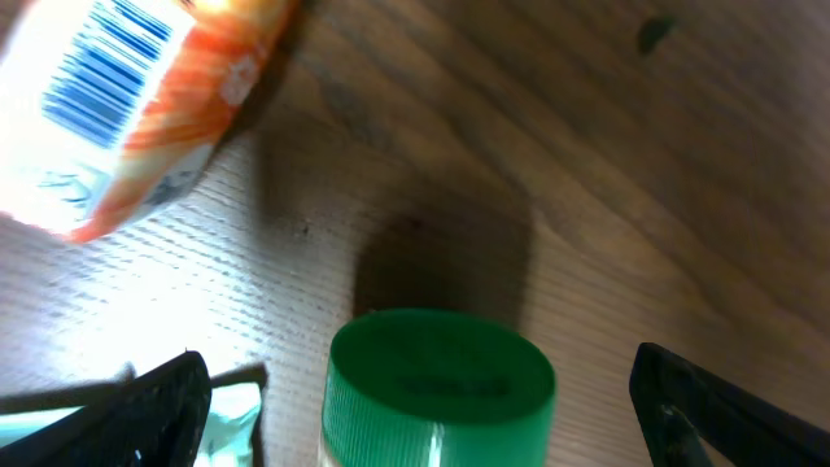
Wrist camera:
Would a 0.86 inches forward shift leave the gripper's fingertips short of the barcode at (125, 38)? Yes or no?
no
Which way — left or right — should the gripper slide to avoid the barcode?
right
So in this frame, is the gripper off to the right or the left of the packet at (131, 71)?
right
